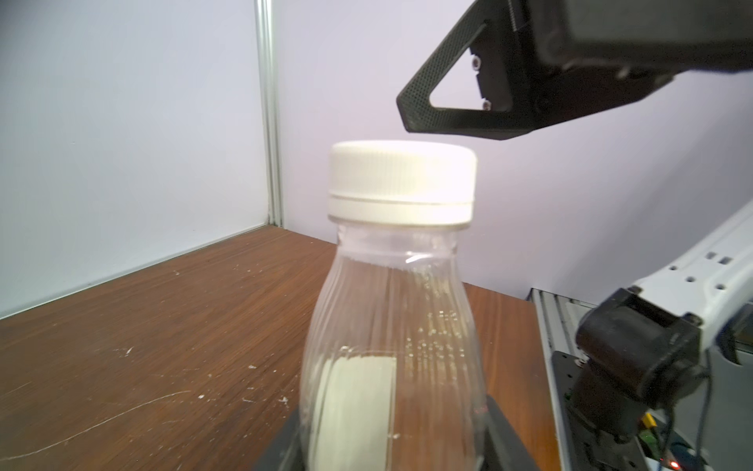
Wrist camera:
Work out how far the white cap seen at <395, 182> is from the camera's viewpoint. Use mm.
58 mm

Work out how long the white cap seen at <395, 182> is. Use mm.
36 mm

